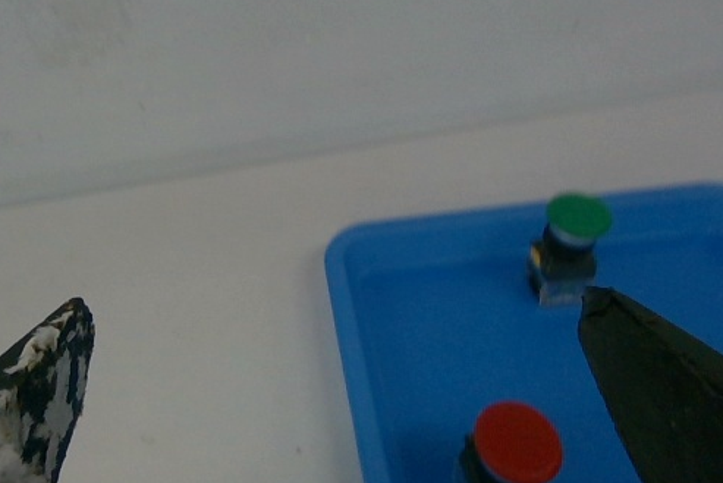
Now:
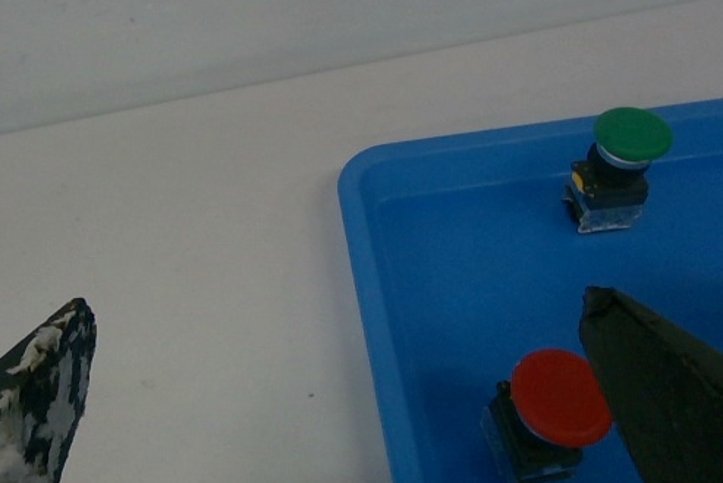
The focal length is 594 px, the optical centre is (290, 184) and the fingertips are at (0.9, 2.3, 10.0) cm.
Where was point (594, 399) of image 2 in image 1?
[546, 445]
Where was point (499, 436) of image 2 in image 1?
out of view
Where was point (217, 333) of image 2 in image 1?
[212, 393]
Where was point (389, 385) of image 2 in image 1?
[369, 438]
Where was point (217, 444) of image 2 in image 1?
out of view
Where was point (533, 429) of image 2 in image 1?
[495, 473]
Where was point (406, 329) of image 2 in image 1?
[385, 389]
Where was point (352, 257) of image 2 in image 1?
[337, 324]
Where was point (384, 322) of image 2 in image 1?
[365, 381]
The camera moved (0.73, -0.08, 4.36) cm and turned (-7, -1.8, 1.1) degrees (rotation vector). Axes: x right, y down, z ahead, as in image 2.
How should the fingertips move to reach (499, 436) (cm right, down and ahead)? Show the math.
In image 1: out of view, so can't triangulate
Estimated depth ~ 26.1 cm
Right of the camera ~ 9.3 cm
Down from the camera ~ 11.2 cm
Offset = (right, down, depth) - fingertips = (9.3, 11.2, 26.1) - (0.9, 2.3, 10.0) = (8.4, 8.9, 16.1) cm
Between the fingers? no
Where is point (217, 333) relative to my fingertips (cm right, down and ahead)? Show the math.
In image 1: (212, 393)
Lens distortion: small
Without the rotation = (212, 393) rotated by (7, 1.8, -1.1) degrees = (236, 315)
Parallax in x = 236 - 217 = 19 px
Pixels from centre = 236 - 290 = -54 px
Depth = (focal length * move right - pixels from centre * move ahead) / parallax = (594 * 0.73 - (-54) * 4.36) / 19 = (433.62 - (-235.44)) / 19 = 669.06 / 19 = 35.2 cm
Right of the camera = (x - centre x) * depth / focal length = (217 - 290) * 35.2 / 594 = -4.3 cm
Down from the camera = (y - centre y) * depth / focal length = (333 - 184) * 35.2 / 594 = 8.8 cm
Offset = (right, down, depth) - fingertips = (-4.3, 8.8, 35.2) - (0.9, 2.3, 10.0) = (-5.2, 6.5, 25.2) cm
Between the fingers? no
